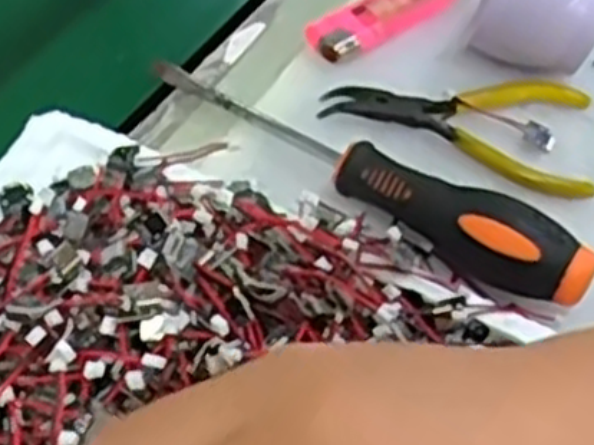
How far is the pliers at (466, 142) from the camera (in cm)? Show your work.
Opposite edges: (321, 96), (593, 187)
Actual size across the view: about 12.5 cm
Size in the image = sqrt((593 - 321)^2 + (187 - 96)^2) = 287 px
Focal length: about 980 px
Distance = focal length * actual size / size in the image = 980 * 12.5 / 287 = 42.7 cm
